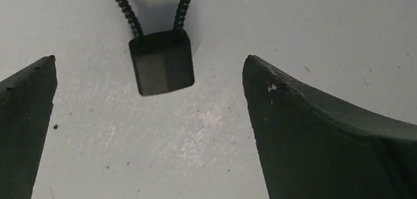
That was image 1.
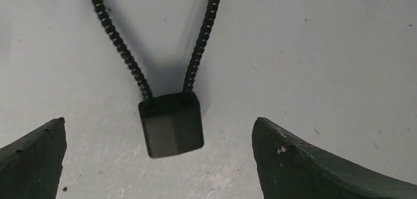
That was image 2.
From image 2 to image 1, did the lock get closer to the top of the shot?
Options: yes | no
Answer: yes
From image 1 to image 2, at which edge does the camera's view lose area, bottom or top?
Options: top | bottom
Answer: bottom
